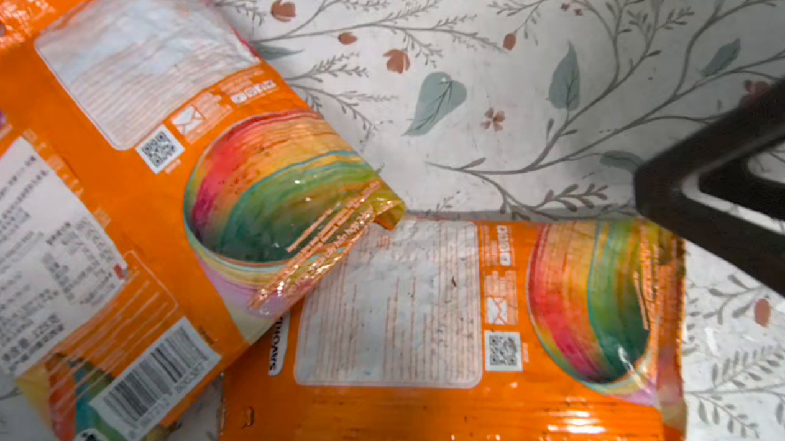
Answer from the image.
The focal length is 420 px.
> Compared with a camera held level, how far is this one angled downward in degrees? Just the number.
76
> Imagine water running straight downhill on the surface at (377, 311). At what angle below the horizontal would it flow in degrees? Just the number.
15
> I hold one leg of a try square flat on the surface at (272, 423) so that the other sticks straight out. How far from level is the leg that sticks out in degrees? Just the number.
57
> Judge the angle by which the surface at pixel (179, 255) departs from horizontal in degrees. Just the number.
7
